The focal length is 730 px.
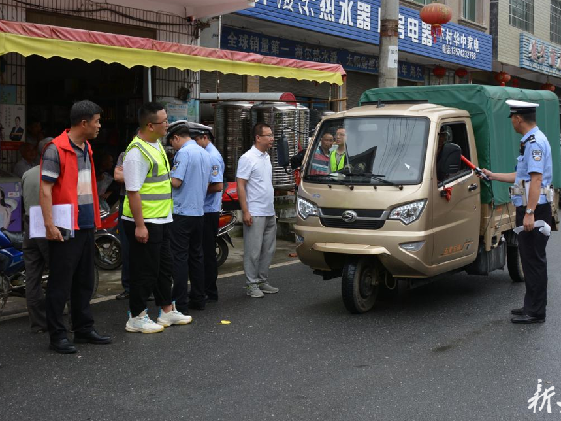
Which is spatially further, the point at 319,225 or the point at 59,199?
the point at 319,225

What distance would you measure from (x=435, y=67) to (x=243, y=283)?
1551 cm

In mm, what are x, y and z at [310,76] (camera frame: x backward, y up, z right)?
(-10550, 1941, 437)

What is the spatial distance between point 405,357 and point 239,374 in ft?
4.26

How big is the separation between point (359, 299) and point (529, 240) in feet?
5.44

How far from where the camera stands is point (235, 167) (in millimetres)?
12487

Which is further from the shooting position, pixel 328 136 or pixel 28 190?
pixel 328 136

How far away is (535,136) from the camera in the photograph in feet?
21.5

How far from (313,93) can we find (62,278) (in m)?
13.4

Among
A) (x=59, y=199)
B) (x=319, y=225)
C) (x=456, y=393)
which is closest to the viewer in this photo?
(x=456, y=393)

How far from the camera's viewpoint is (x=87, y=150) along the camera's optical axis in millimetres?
5904

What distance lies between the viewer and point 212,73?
1502 centimetres

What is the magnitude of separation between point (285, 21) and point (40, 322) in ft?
32.3

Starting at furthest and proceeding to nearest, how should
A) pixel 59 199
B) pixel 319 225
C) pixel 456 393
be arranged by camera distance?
pixel 319 225 → pixel 59 199 → pixel 456 393

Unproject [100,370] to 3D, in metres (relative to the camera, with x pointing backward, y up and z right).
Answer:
(-5.30, -1.16, -1.30)

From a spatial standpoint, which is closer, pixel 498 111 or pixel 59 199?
pixel 59 199

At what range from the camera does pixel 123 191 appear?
26.7 ft

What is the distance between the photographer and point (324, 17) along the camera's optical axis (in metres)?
15.8

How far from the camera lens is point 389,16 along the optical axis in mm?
11869

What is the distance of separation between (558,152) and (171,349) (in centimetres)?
595

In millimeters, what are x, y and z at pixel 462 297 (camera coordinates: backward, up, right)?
(-7661, -919, 1934)

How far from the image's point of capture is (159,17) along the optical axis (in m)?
12.1

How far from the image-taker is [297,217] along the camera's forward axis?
7185mm
